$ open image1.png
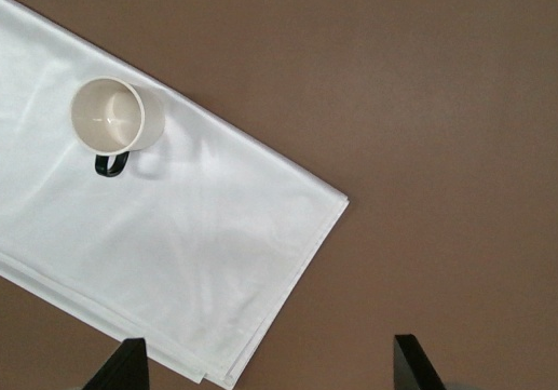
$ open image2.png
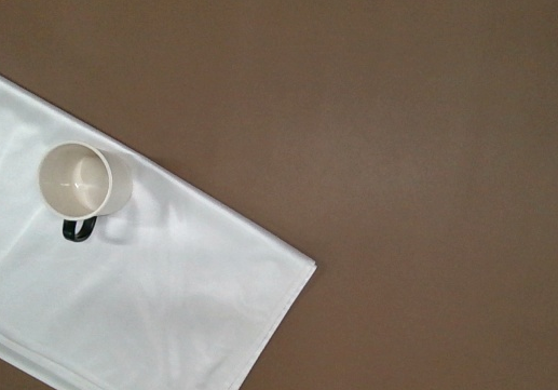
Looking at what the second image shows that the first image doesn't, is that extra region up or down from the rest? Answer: Up.
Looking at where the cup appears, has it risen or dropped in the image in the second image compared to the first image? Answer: Dropped.
